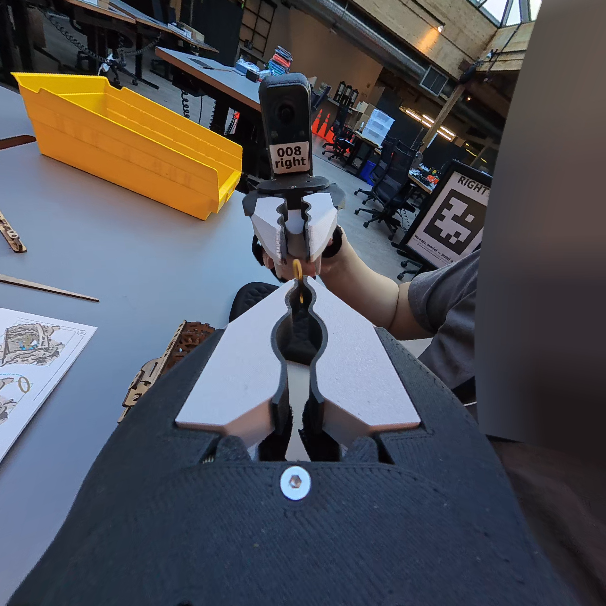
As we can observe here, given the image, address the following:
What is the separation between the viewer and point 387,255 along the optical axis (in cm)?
308.8

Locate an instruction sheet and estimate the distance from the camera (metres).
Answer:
(29, 362), 0.215 metres

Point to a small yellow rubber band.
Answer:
(297, 268)

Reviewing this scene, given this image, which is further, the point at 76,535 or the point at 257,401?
the point at 257,401

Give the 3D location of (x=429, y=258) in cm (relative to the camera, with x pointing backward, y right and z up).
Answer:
(-90.4, 44.7, 15.5)

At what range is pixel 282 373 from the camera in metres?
0.078

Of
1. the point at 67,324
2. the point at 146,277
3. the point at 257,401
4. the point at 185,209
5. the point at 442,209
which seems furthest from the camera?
the point at 442,209

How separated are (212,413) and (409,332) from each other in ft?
1.491

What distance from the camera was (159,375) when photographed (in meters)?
0.189

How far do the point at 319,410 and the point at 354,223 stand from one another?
358.8 centimetres

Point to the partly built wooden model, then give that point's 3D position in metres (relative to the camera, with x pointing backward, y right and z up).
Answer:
(182, 345), at (-0.222, -0.103, -0.037)

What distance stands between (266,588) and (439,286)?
433 millimetres

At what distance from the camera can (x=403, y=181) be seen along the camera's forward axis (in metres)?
3.092

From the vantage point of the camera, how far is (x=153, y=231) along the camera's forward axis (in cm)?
40.4

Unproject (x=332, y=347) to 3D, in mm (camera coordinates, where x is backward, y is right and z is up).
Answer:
(-87, 10, -15)

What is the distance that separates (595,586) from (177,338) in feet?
1.111

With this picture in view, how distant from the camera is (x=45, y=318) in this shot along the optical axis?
246mm

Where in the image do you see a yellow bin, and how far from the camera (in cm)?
(129, 139), 39.2 cm

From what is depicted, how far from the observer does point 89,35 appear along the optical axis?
273.3 centimetres

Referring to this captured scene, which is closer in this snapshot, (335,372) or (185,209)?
(335,372)

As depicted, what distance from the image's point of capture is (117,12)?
2.521 m
